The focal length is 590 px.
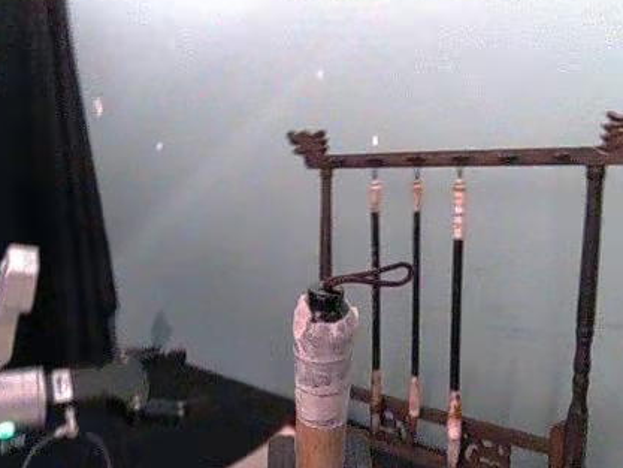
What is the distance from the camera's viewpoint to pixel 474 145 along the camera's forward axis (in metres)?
0.621

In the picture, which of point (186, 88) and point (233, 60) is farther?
point (186, 88)

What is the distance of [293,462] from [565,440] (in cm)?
40.1

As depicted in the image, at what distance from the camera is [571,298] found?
0.575 metres

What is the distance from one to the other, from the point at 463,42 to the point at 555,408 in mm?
385

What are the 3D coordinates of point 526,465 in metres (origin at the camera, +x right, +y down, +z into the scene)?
(0.229, 0.248, 0.621)

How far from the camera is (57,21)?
3.601 ft

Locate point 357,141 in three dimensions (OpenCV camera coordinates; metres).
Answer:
(0.055, -0.111, 0.718)

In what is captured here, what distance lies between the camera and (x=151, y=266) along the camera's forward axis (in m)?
1.049

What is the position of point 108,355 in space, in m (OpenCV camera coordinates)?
(-0.398, 0.238, 1.127)

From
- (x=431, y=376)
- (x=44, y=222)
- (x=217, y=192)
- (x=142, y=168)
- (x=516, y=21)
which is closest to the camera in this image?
(x=516, y=21)

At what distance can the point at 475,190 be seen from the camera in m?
0.627

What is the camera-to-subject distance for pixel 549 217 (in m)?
0.580

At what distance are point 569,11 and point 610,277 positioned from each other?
24.4 cm

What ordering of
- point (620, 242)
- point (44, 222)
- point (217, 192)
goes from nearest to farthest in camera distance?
1. point (620, 242)
2. point (217, 192)
3. point (44, 222)

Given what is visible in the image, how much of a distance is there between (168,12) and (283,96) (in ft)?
0.919

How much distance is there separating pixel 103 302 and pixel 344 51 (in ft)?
2.311

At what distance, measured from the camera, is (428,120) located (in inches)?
25.70

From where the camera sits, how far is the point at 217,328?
0.947 metres

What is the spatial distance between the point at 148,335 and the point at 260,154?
462 millimetres

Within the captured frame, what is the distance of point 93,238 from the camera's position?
1.116 metres

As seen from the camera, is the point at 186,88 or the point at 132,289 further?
the point at 132,289

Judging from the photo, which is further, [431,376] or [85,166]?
[85,166]
